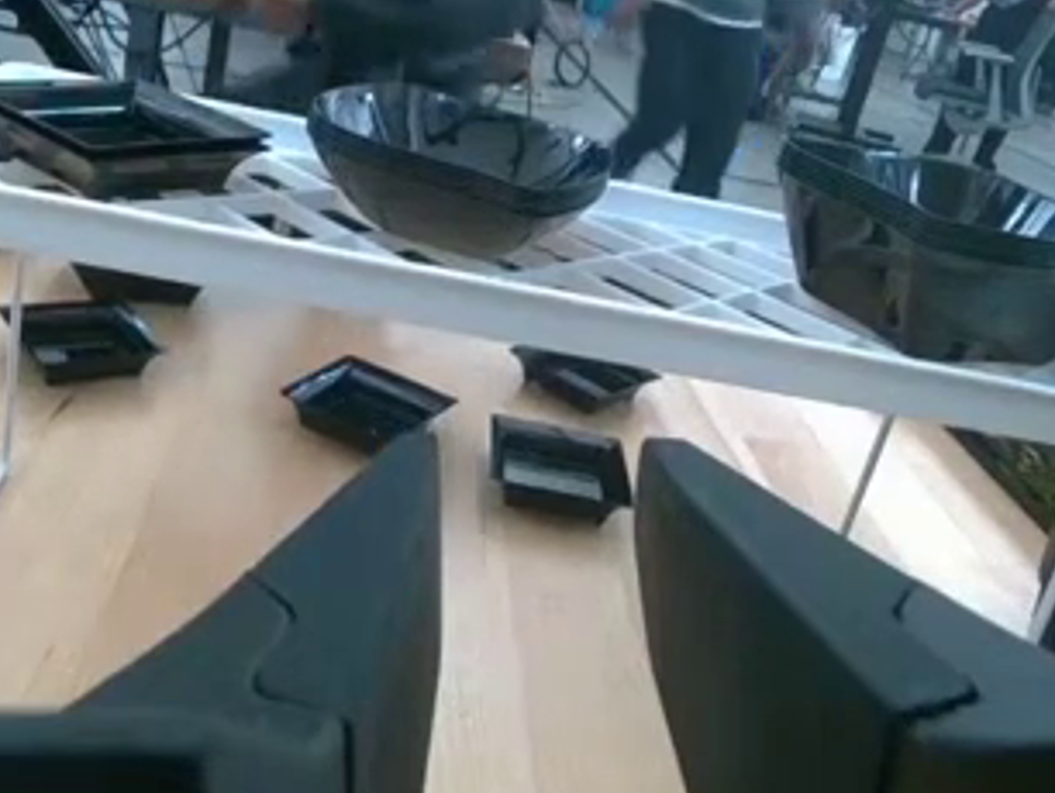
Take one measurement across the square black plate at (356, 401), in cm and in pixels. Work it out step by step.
True size: about 5.8 cm
Opposite edges: (300, 380), (418, 427)
Apparent size = sqrt((418 - 300)^2 + (427 - 380)^2) = 127 px
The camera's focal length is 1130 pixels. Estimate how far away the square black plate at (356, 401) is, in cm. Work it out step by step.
Depth = focal length * true size / apparent size = 1130 * 5.8 / 127 = 51.6 cm
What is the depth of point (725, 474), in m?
0.10
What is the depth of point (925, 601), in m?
0.07
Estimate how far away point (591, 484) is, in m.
0.49
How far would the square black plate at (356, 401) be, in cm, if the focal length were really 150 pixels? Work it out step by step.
Depth = focal length * true size / apparent size = 150 * 5.8 / 127 = 6.9 cm
